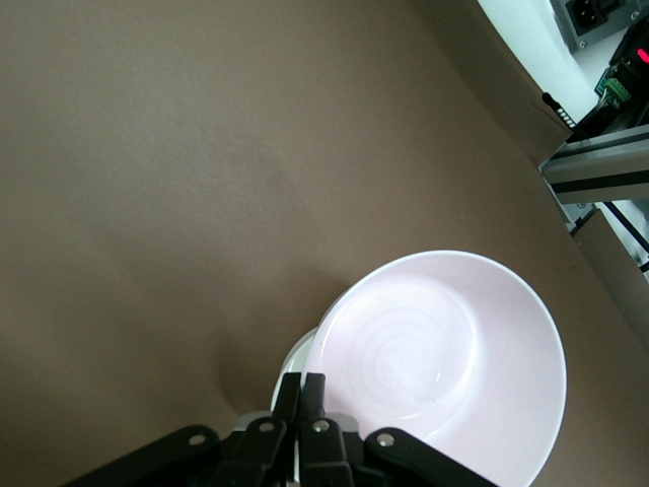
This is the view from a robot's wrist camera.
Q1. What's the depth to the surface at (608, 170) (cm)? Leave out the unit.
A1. 27.2

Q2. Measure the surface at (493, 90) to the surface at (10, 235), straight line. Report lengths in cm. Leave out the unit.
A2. 35.2

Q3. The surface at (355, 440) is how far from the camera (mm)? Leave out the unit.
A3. 118

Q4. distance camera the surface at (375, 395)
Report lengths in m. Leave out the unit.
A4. 0.199

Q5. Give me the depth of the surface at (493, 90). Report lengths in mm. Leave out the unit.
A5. 313

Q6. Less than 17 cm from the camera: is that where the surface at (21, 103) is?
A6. No.

